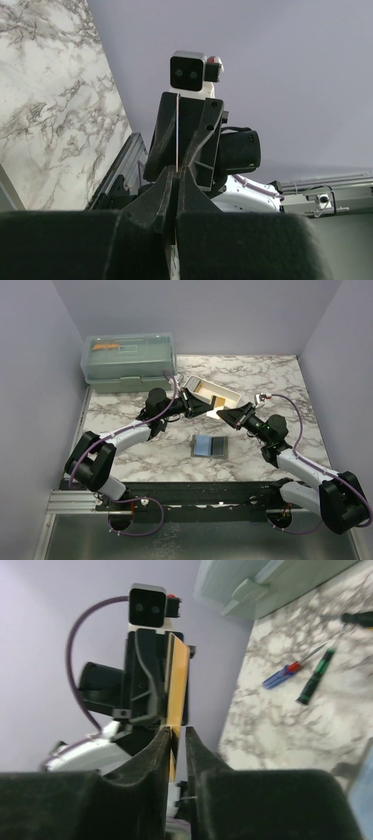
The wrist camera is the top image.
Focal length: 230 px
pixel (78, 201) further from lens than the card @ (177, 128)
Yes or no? yes
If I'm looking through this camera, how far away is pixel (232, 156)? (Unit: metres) 0.322 metres
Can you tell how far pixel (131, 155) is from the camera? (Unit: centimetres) 68.6 centimetres
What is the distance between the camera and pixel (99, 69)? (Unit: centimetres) 58.2 centimetres
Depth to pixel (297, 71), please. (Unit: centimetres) 63.3 centimetres
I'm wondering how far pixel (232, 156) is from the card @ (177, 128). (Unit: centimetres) 11.7 centimetres
